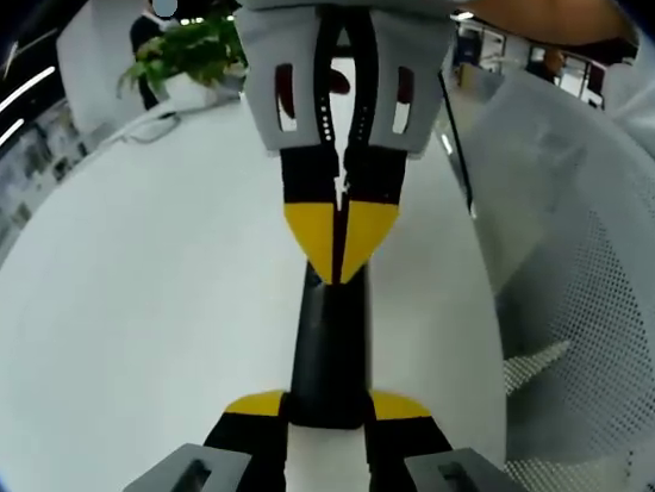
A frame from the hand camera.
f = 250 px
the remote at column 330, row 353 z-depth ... 13.5 centimetres.
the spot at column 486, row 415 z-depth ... 10.2 centimetres.
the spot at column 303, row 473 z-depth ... 9.1 centimetres.
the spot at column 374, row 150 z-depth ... 10.0 centimetres.
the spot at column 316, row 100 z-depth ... 8.9 centimetres.
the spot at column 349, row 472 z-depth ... 9.1 centimetres.
